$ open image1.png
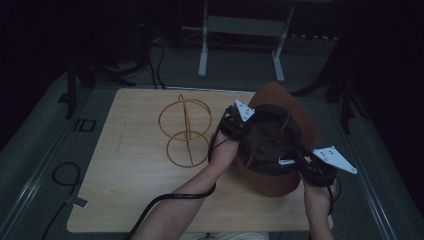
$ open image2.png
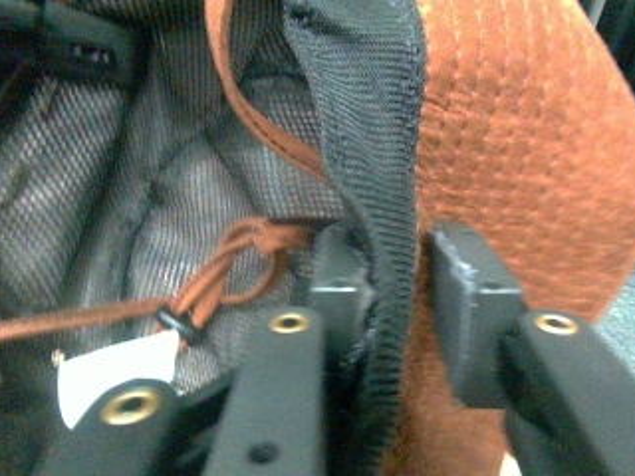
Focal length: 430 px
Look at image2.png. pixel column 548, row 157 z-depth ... 0.10 metres
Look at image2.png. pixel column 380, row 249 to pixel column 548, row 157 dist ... 0.05 metres
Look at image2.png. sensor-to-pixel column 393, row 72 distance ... 0.09 metres
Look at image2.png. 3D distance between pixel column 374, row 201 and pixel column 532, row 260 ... 0.06 metres
